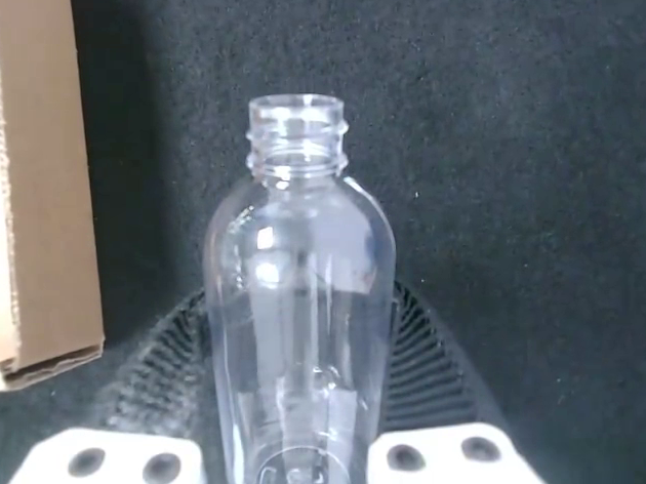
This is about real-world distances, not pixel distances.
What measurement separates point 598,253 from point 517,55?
7.7 cm

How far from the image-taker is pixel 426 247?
167mm

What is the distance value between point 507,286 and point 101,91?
16.7 cm

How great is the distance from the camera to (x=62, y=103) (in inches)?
6.08

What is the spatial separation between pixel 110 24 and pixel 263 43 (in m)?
0.060

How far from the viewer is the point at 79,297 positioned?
156 millimetres

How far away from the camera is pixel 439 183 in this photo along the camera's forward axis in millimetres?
169

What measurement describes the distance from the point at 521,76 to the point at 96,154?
16.0 cm

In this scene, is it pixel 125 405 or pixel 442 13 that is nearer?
pixel 125 405

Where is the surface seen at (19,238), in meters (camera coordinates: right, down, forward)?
(-0.083, -0.001, 0.126)

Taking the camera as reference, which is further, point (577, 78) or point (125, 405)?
point (577, 78)

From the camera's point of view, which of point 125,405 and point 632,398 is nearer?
point 125,405

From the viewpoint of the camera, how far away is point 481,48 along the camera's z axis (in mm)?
172

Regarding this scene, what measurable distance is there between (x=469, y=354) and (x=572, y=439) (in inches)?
1.73

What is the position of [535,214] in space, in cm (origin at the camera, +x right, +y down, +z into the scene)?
(7.6, -1.0, 16.7)

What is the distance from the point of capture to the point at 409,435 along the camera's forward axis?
91 mm

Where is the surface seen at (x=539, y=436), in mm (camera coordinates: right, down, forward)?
(74, 66, 161)

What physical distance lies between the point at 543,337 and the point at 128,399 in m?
0.134

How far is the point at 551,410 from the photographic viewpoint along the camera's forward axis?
0.162m

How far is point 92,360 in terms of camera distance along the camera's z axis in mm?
169

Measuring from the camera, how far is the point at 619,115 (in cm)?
16.9
